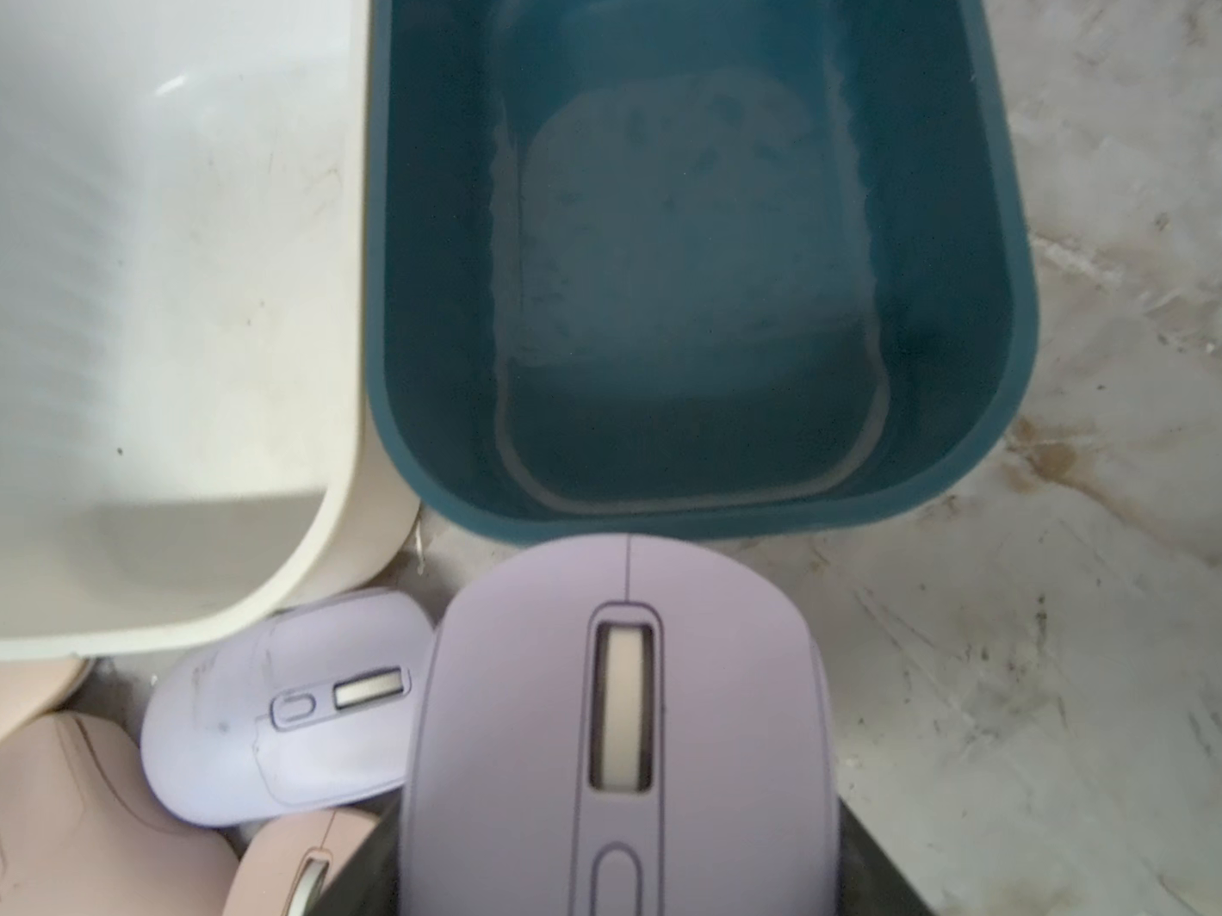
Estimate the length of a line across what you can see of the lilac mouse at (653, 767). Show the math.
Real span ~ 5.0 cm
Edge pixels: (410, 767), (832, 767)
Span in the image = 832 - 410 = 422 px
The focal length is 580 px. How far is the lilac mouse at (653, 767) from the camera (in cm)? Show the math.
Distance from the camera = focal length * real span / span in the image = 580 * 5.0 / 422 = 6.9 cm
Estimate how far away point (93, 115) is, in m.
0.237
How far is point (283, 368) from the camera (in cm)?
22.4
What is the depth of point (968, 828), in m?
0.173
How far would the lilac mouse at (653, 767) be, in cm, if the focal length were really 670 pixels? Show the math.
Distance from the camera = focal length * real span / span in the image = 670 * 5.0 / 422 = 7.9 cm
